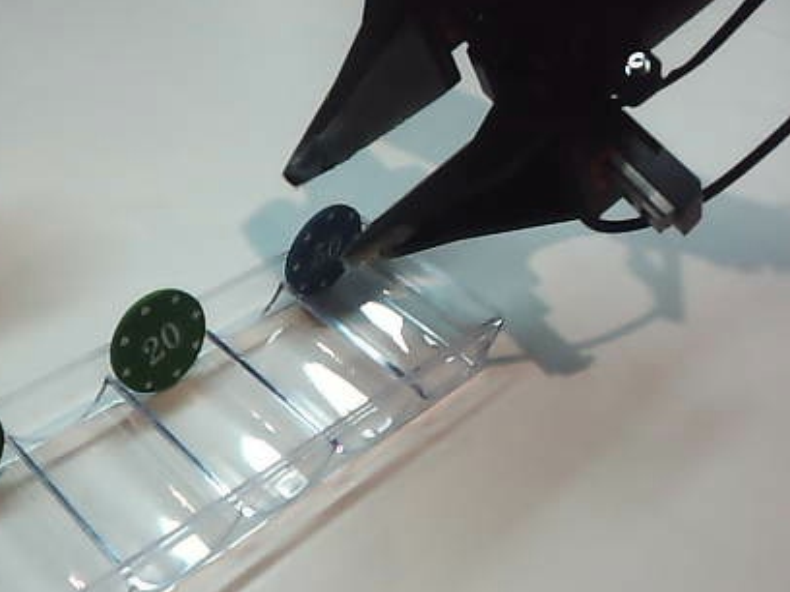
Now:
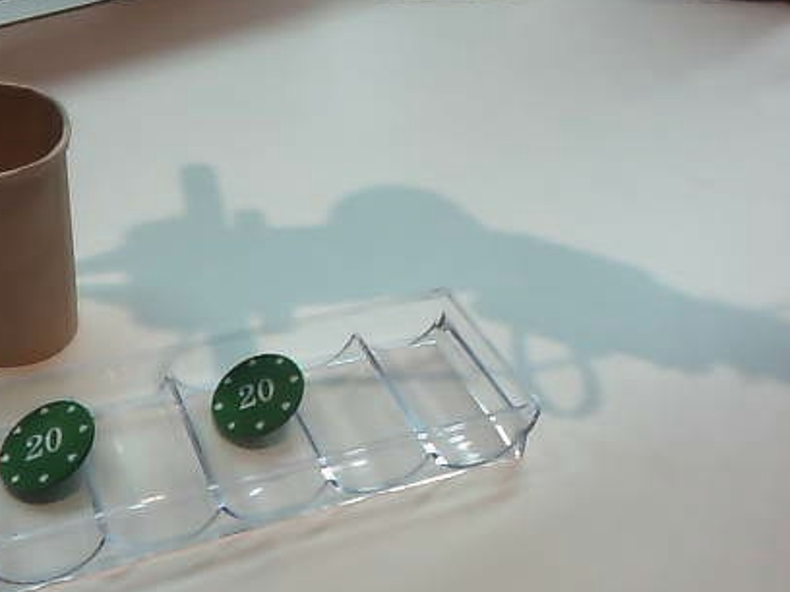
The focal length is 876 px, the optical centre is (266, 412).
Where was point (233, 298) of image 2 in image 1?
[147, 204]
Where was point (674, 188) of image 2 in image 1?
hidden
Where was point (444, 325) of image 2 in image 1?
hidden
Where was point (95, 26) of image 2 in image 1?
out of view
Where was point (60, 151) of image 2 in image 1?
out of view
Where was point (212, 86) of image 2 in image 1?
out of view
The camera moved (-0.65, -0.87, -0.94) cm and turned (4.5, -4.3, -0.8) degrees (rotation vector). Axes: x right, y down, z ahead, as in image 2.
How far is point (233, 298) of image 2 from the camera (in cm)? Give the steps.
Same point in image 1: (147, 204)
Lens distortion: small
With the camera's turn undone = (147, 204) rotated by (-4.5, 4.3, 0.8) degrees = (217, 276)
Shift in y = 276 - 298 = -22 px
Pixels from centre = 276 - 412 = -136 px
Depth = (focal length * move down - pixels from centre * move ahead) / shift = (876 * (-0.87) - (-136) * (-0.94)) / (-22) = (-762.12 - 127.84) / (-22) = -889.96 / (-22) = 40.5 cm
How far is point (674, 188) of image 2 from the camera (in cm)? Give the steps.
Same point in image 1: hidden, so can't triangulate
Depth by eye ≈ 47.5 cm
